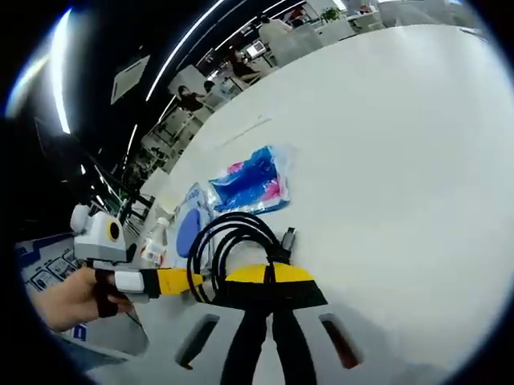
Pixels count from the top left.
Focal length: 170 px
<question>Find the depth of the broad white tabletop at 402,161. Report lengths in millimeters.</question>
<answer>about 124 millimeters</answer>
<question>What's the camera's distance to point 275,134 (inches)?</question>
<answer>about 12.2 inches</answer>
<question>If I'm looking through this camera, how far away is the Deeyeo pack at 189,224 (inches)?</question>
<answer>about 11.7 inches</answer>
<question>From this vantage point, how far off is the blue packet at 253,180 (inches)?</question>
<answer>about 9.3 inches</answer>
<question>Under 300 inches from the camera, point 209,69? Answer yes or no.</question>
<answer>yes</answer>
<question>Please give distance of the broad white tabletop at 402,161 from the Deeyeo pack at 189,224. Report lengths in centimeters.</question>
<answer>about 34.2 centimeters</answer>
